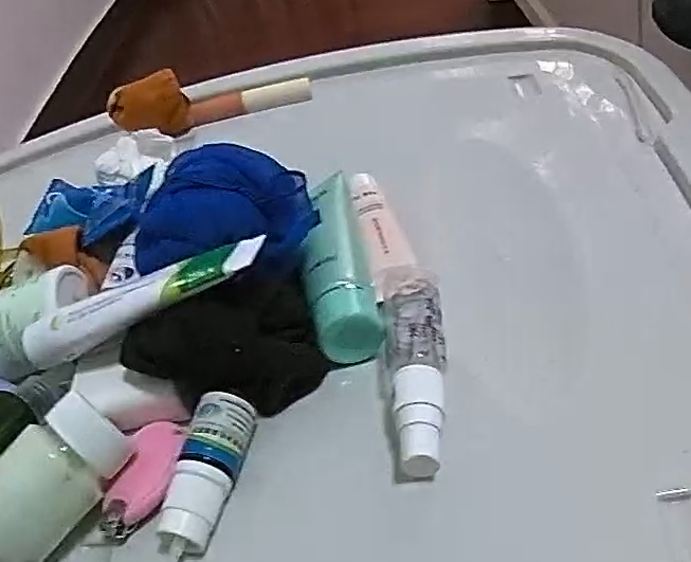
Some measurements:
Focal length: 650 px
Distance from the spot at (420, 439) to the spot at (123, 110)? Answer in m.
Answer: about 0.307 meters
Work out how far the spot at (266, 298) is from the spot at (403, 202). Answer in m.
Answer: about 0.111 meters
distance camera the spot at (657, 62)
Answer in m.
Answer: about 0.390 meters
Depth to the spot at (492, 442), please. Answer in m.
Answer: about 0.233 meters
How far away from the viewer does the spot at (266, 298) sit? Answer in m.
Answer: about 0.262 meters
